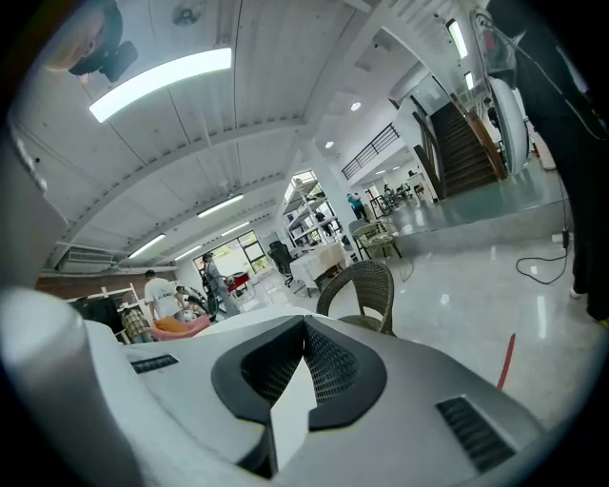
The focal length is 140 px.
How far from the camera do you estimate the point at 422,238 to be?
1.449 metres

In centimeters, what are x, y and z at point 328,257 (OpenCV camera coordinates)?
(26.9, 17.2, 163.4)

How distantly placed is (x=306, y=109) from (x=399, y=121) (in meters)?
2.248

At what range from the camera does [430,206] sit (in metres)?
2.233

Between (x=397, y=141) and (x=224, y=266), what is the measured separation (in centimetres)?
836.0

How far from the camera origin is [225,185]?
8.016ft

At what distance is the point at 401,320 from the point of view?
85.8 centimetres

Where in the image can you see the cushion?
[288,414]

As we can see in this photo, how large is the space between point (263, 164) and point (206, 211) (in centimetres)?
159.4

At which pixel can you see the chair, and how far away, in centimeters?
(363, 290), 65.5 centimeters

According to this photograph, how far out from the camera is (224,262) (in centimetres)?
429.2

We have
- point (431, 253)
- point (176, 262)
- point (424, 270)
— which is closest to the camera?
point (424, 270)

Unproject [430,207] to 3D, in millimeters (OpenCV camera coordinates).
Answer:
(2363, -653, 2174)

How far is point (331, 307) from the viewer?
59.55 inches

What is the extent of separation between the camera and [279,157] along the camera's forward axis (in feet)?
9.398

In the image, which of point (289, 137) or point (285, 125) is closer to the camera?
point (285, 125)

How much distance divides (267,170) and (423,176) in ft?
11.287

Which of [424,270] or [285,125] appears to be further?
[285,125]

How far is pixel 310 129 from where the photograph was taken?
2.053 metres
